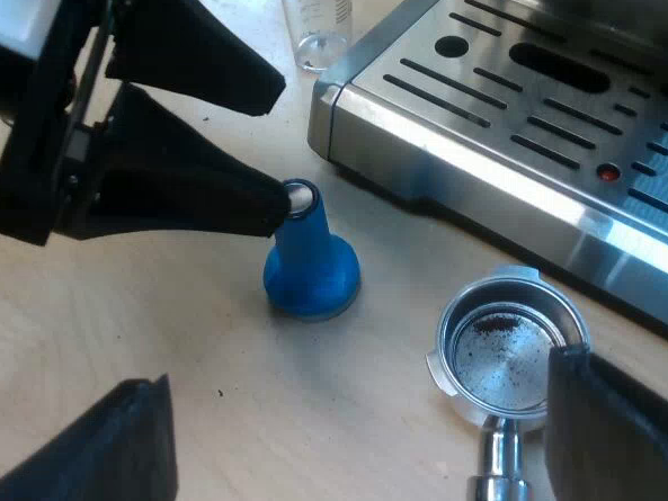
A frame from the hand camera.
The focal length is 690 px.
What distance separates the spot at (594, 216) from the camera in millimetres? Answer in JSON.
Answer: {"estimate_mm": 312}
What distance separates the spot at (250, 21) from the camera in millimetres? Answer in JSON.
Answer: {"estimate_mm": 505}
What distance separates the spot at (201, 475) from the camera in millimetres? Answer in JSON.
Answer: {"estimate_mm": 314}
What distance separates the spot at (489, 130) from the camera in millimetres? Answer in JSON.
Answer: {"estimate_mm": 345}
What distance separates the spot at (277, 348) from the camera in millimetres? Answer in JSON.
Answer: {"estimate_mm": 348}
